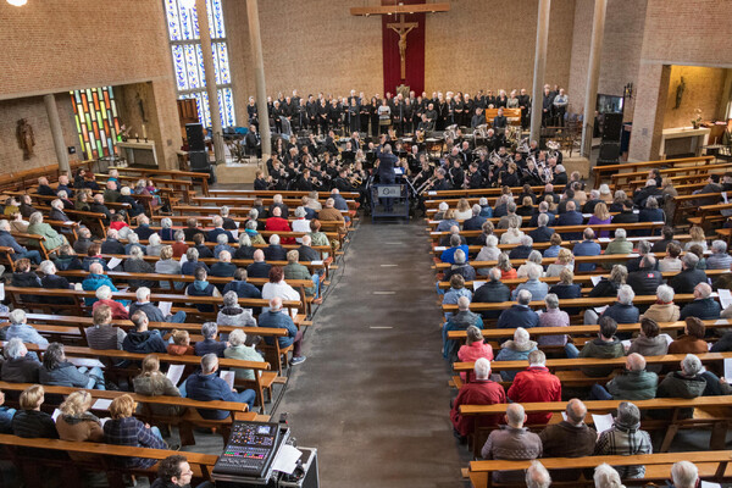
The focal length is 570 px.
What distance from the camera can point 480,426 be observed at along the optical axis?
193 inches

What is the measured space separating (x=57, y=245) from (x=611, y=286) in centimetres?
841

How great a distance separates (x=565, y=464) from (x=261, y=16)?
19.8 metres

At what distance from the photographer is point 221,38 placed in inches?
797

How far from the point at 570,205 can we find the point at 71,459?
24.6 ft

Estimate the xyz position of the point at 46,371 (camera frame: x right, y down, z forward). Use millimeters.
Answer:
(-2887, 1154, 5180)

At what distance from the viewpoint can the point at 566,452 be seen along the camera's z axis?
4.14 metres

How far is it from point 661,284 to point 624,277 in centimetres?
53

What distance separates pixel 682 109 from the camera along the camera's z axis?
15.9 m

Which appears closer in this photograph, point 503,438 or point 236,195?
point 503,438

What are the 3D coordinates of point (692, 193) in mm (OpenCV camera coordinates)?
(6436, -998, 11289)

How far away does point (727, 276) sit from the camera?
6.62 m

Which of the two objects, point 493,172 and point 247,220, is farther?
point 493,172

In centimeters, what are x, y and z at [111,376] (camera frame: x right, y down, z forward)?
(-268, 140, 604)

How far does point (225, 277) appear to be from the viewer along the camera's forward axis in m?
7.42

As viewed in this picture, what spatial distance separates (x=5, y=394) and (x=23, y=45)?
999 cm

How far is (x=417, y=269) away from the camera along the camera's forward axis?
374 inches

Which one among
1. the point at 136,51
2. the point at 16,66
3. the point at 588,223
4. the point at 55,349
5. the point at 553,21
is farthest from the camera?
the point at 553,21

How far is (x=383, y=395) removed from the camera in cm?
611

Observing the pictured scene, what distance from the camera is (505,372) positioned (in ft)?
18.0

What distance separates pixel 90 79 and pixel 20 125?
206cm

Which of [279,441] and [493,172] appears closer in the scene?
[279,441]

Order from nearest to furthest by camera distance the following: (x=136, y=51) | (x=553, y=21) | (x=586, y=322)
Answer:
(x=586, y=322) → (x=136, y=51) → (x=553, y=21)
